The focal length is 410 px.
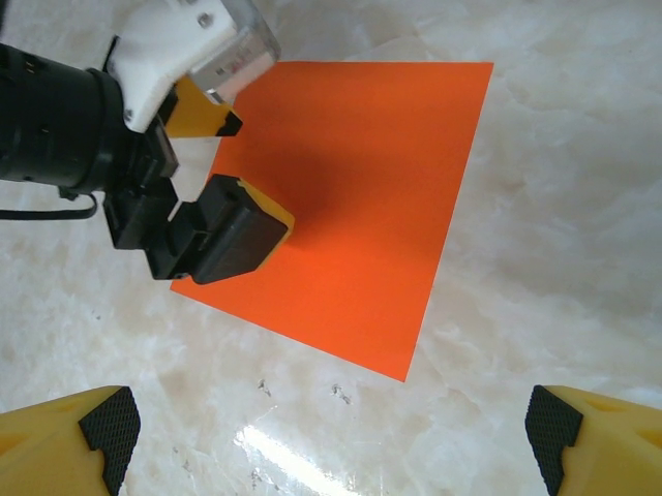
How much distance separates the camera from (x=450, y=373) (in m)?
0.217

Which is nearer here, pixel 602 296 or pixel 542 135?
pixel 602 296

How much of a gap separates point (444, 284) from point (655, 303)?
0.096 m

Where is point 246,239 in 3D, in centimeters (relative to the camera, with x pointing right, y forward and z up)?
(-4.4, 21.1, 0.7)

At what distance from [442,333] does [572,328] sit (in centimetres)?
6.3

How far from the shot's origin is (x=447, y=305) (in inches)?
8.88

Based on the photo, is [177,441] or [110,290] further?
[110,290]

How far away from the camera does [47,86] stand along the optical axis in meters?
0.168

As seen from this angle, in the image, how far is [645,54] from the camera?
0.209 meters

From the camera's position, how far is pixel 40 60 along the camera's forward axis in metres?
0.173

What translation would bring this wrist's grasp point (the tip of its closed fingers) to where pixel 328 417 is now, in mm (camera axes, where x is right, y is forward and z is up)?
(-2, 147, -63)

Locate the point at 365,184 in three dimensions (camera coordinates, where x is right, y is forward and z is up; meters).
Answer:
(0.022, 0.264, 0.044)

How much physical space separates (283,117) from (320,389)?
196mm

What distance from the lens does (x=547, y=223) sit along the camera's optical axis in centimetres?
21.2

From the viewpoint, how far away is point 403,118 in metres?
0.262

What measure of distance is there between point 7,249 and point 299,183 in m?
0.360

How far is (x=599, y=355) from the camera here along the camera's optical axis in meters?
0.191

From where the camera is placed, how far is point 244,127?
32.1 centimetres

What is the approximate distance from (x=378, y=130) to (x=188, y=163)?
167mm

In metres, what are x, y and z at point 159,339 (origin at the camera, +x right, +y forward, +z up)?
(-0.132, 0.312, -0.067)

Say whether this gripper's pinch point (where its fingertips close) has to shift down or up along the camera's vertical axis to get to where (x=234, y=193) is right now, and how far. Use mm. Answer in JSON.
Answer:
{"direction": "up", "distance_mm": 64}

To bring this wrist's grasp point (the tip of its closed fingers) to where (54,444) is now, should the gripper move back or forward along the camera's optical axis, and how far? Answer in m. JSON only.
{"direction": "back", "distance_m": 0.025}

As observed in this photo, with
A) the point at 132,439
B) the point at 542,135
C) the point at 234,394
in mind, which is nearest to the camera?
the point at 132,439

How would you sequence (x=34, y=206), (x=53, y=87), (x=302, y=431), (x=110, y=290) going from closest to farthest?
1. (x=53, y=87)
2. (x=302, y=431)
3. (x=110, y=290)
4. (x=34, y=206)

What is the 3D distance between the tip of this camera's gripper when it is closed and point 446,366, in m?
0.142

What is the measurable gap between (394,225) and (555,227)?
0.087m

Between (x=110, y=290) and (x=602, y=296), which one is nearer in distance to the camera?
(x=602, y=296)
